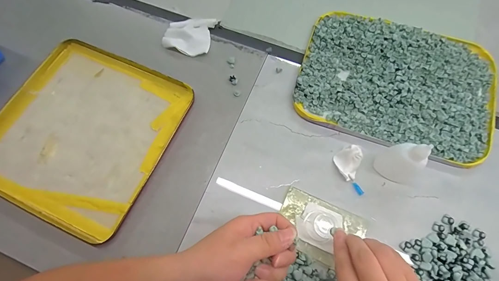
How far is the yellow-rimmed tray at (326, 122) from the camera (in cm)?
39.0
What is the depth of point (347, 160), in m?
0.339
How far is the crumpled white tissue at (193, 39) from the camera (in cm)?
42.6
